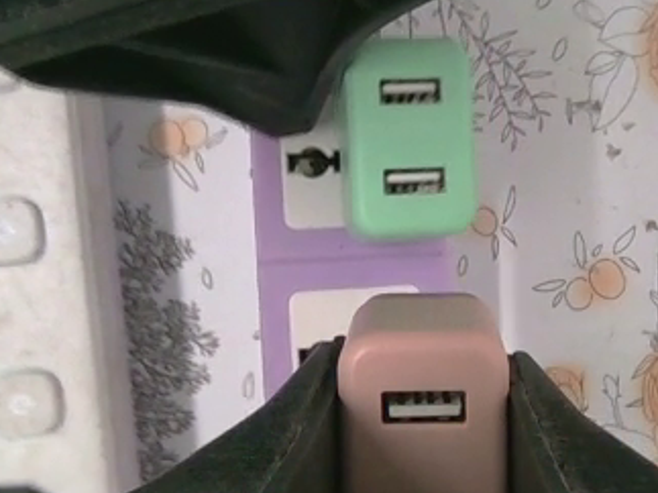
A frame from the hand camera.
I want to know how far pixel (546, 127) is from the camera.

around 23.7 cm

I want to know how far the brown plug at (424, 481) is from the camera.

around 11.9 cm

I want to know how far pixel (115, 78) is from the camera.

around 15.4 cm

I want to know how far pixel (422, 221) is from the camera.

around 16.0 cm

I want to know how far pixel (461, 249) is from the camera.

around 23.7 cm

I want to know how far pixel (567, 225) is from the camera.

around 23.7 cm

